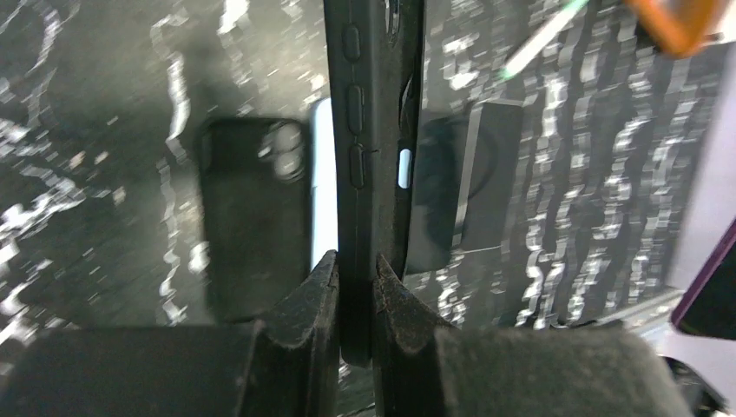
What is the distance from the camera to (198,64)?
0.23 meters

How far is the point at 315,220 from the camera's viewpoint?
0.28m

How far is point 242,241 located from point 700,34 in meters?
0.55

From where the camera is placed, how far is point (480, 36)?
1.062ft

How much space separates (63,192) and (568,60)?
44.7 cm

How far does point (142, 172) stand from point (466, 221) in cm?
27.7

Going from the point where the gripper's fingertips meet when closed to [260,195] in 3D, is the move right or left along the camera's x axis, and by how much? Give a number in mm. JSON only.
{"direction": "left", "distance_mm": 68}

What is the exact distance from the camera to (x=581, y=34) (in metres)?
0.39

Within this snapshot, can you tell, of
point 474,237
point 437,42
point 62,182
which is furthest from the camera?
point 474,237

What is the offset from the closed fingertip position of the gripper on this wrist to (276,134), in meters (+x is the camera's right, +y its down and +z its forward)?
(-0.056, -0.071, 0.110)

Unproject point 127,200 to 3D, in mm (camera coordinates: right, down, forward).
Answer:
(-143, -7, 228)

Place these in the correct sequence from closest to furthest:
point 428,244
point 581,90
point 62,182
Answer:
1. point 62,182
2. point 428,244
3. point 581,90

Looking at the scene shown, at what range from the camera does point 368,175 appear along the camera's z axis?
9.2 centimetres

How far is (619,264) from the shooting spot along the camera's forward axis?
558 mm

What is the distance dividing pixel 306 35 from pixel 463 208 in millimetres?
208

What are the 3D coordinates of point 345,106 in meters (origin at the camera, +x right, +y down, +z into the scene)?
(-0.003, -0.024, 0.085)

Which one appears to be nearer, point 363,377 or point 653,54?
point 363,377

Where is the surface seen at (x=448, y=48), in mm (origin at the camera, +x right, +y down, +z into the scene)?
(73, -136, 311)

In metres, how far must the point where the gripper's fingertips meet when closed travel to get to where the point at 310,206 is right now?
0.14

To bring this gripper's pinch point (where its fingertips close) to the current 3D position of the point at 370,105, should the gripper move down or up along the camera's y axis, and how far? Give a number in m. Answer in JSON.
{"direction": "up", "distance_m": 0.041}

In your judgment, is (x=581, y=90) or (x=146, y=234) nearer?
(x=146, y=234)

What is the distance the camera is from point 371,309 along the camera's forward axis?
112 millimetres

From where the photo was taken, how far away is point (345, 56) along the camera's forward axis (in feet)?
0.26

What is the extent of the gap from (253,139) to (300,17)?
87 millimetres

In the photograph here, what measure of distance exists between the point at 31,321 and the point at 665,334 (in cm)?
91.6

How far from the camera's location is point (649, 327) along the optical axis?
653 millimetres
